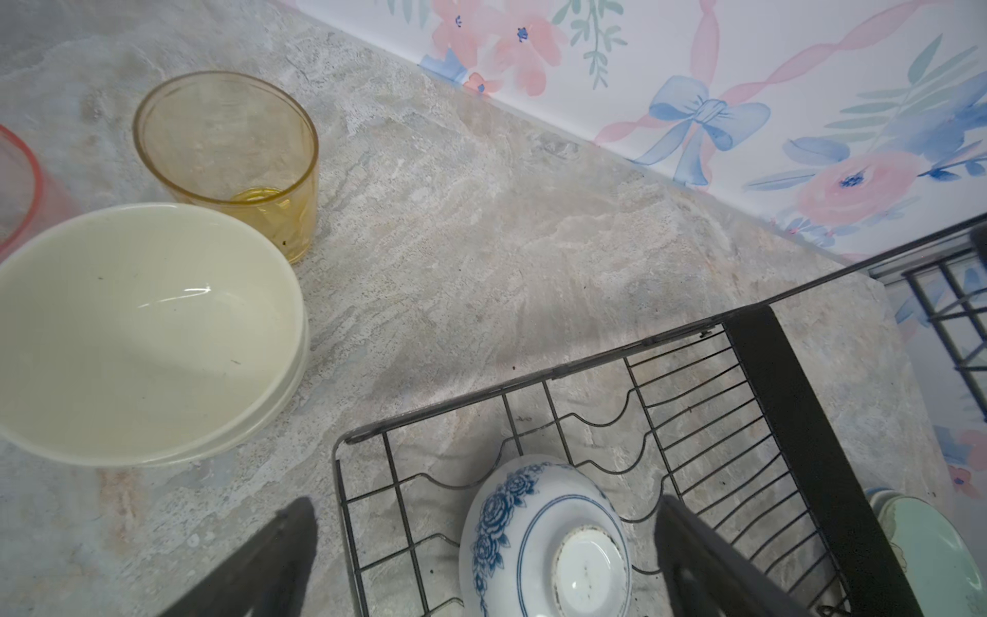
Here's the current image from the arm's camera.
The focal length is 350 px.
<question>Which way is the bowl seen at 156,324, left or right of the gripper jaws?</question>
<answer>left</answer>
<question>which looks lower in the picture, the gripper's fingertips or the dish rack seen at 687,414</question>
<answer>the gripper's fingertips</answer>
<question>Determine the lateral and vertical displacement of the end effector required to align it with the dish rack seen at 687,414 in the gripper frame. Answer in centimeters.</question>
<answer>right: 20.8 centimeters, down: 15.2 centimeters</answer>
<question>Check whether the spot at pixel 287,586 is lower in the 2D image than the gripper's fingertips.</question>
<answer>yes</answer>
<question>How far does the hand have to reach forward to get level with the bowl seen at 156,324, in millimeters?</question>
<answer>approximately 104 millimeters</answer>
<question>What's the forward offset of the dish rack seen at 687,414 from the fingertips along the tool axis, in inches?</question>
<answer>approximately 8.2 inches</answer>
